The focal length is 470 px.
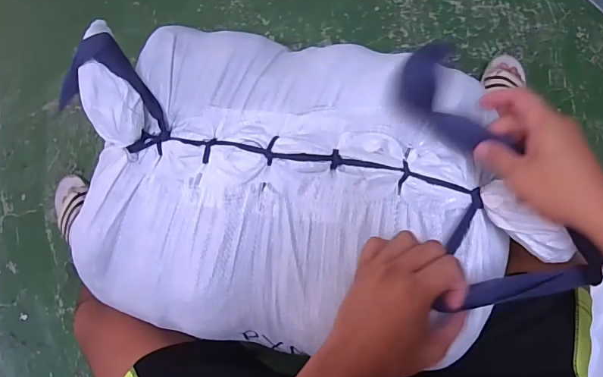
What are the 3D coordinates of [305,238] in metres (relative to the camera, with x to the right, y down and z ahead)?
(0.003, 0.043, 0.404)

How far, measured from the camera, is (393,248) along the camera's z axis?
13.93 inches

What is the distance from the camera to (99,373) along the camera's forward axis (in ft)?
1.597

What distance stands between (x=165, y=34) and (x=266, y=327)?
327 millimetres

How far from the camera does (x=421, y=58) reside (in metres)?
0.395

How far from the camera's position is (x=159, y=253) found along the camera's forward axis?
1.362 feet

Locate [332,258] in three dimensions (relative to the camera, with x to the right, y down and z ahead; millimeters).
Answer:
(26, 60, 398)

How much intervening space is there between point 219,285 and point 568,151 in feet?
1.015

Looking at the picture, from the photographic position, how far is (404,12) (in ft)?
3.584

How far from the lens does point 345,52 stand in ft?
1.575

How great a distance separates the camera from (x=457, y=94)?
431 millimetres

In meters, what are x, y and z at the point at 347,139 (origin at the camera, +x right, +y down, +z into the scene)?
(0.040, -0.044, 0.420)

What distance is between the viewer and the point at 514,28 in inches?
42.19

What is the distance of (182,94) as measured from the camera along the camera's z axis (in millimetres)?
463
